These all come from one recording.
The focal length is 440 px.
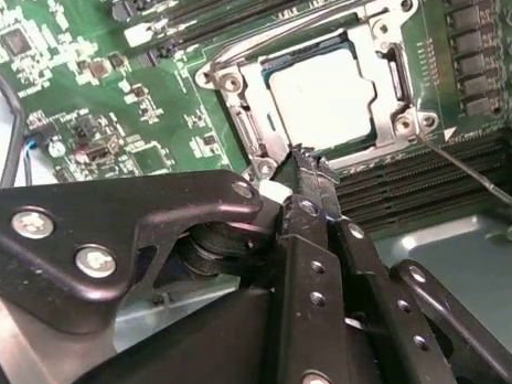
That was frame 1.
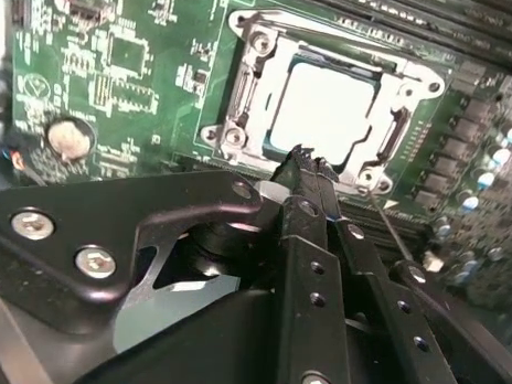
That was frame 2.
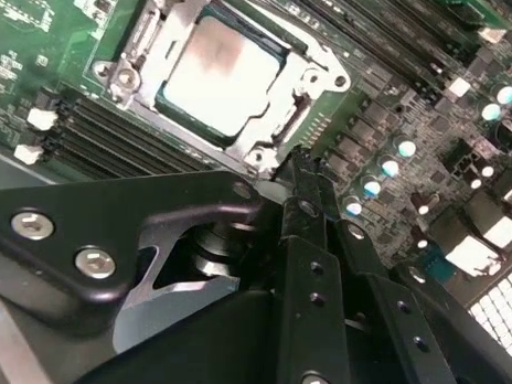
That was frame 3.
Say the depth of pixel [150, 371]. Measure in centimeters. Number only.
6.2
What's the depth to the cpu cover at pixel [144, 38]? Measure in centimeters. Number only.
19.2
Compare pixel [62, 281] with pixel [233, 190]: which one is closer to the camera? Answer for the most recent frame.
pixel [62, 281]
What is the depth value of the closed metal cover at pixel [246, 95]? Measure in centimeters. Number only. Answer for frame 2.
20.3
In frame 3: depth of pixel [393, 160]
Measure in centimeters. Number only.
21.2
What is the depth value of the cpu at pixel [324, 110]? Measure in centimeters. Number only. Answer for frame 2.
20.2
